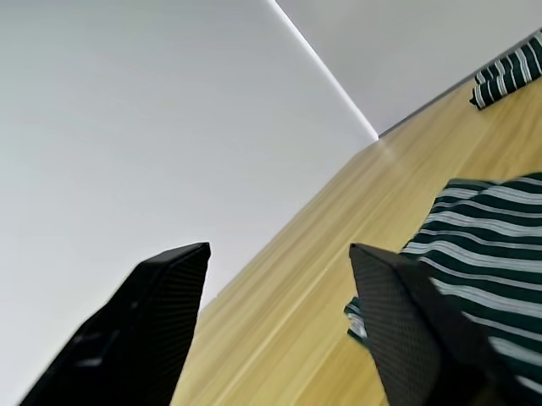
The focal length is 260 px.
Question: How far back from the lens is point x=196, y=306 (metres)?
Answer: 0.088 metres

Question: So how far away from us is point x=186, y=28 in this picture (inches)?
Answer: 28.9 inches

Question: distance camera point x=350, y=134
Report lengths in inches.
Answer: 35.2 inches

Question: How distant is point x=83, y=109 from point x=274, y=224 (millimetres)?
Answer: 545 millimetres

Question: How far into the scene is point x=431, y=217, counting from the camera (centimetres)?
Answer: 29.2 centimetres

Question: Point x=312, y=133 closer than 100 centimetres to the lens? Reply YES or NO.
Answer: YES

